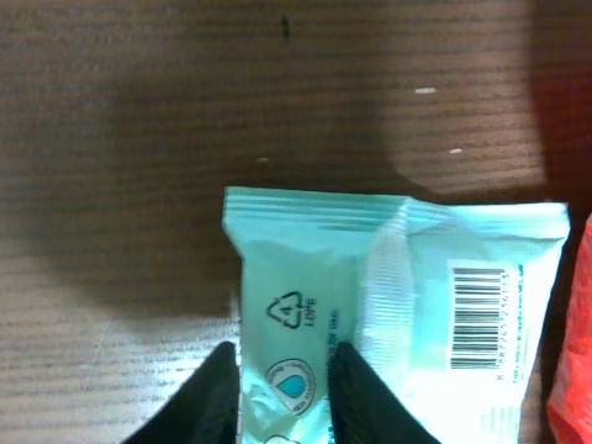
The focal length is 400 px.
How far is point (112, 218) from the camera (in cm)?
10.0
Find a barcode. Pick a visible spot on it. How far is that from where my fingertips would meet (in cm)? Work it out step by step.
Where the fingertips would meet: pixel (276, 364), depth ≈ 9.5 cm
Barcode: pixel (479, 283), depth ≈ 10.1 cm
Forward = object depth - fingertip depth = 10.1 - 9.5 = 0.6 cm
Right of the fingertips ≈ 5.1 cm
Down from the fingertips ≈ -1.9 cm
Total distance = sqrt(forward^2 + right^2 + down^2) = sqrt(0.6^2 + 5.1^2 + (-1.9)^2) = 5.5 cm
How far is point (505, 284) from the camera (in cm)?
10.1
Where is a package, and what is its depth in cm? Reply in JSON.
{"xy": [398, 275], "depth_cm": 9.9}
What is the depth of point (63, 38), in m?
0.090
